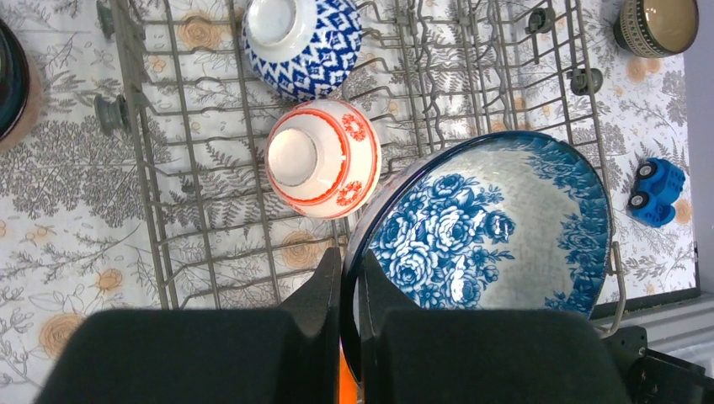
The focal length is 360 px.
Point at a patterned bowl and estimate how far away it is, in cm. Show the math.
Pixel: (301, 33)
Endpoints: (245, 50), (358, 50)
Span in the image = 358 - 245 = 113 px
Physical span ≈ 9.9 cm
Depth = focal length × physical span / span in the image = 360 × 9.9 / 113 = 31.5 cm
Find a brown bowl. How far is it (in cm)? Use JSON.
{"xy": [655, 29], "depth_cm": 47.5}
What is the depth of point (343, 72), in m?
0.325
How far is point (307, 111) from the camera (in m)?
0.306
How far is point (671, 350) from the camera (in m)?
0.556
